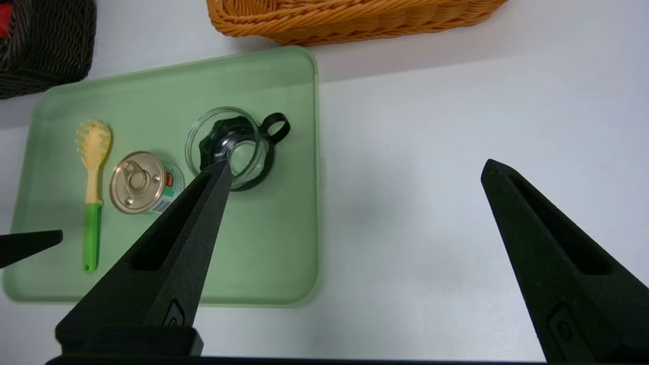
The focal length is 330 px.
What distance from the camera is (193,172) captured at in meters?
0.30

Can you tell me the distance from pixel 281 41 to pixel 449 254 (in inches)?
10.65

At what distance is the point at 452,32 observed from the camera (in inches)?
12.93

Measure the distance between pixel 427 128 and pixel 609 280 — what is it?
0.26m

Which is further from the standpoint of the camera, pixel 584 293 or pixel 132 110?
pixel 132 110

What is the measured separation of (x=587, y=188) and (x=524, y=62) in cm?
12.7

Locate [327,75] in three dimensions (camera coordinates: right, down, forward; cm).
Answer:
(0.1, -11.6, 35.0)

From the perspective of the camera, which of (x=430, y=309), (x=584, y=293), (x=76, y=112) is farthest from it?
(x=76, y=112)

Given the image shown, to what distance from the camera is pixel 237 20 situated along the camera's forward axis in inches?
11.14

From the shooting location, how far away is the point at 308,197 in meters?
0.32

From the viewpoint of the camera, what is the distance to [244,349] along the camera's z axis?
12.07 inches

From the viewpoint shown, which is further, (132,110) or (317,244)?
(132,110)

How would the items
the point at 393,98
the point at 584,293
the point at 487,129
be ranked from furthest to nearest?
the point at 393,98 > the point at 487,129 > the point at 584,293

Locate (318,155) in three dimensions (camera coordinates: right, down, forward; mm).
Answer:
(-9, -29, 328)

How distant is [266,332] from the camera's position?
0.30 m

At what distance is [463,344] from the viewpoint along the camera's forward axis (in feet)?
0.88

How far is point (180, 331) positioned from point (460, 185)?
0.28 meters

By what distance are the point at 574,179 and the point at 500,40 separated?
0.15m

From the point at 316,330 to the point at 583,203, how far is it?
0.25m

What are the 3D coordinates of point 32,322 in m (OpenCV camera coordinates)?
(-0.332, 0.155, 0.367)

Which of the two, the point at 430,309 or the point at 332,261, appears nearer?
the point at 430,309

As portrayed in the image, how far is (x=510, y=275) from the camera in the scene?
270 millimetres

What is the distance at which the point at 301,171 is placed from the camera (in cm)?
33.1
